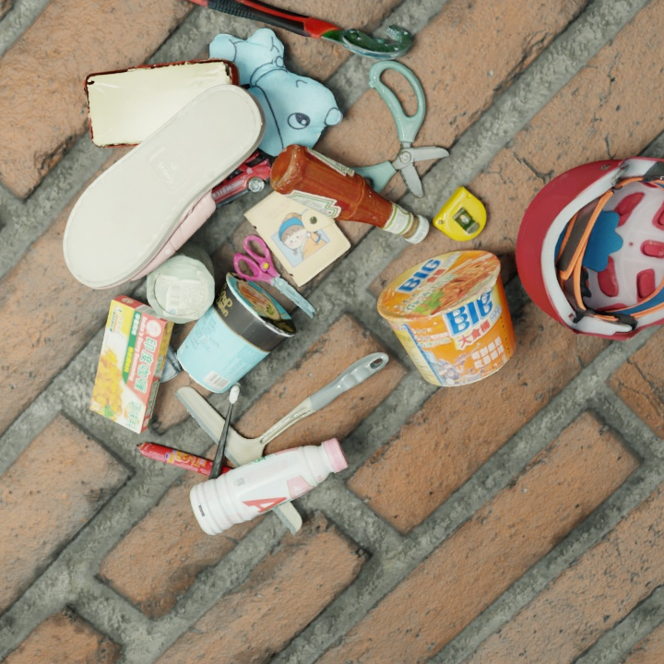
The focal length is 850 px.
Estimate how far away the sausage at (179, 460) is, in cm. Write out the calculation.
Endpoints: (137, 446), (211, 468)
Real size ~ 10.1 cm
Size in pixels = sqrt((211 - 137)**2 + (468 - 446)**2) = 77 px
Distance from the camera = focal length * real size / size in pixels = 850 * 10.1 / 77 = 111.5 cm
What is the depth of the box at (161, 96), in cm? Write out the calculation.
Endpoints: (87, 109), (238, 85)
Real size ~ 17.0 cm
Size in pixels = sqrt((238 - 87)**2 + (109 - 85)**2) = 153 px
Distance from the camera = focal length * real size / size in pixels = 850 * 17.0 / 153 = 94.4 cm
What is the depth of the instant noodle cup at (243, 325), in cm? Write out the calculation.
Endpoints: (189, 376), (271, 295)
Real size ~ 14.0 cm
Size in pixels = sqrt((271 - 189)**2 + (376 - 295)**2) = 115 px
Distance from the camera = focal length * real size / size in pixels = 850 * 14.0 / 115 = 103.5 cm
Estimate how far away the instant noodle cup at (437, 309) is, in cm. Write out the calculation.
Endpoints: (377, 308), (509, 309)
Real size ~ 15.8 cm
Size in pixels = sqrt((509 - 377)**2 + (309 - 308)**2) = 132 px
Distance from the camera = focal length * real size / size in pixels = 850 * 15.8 / 132 = 101.7 cm
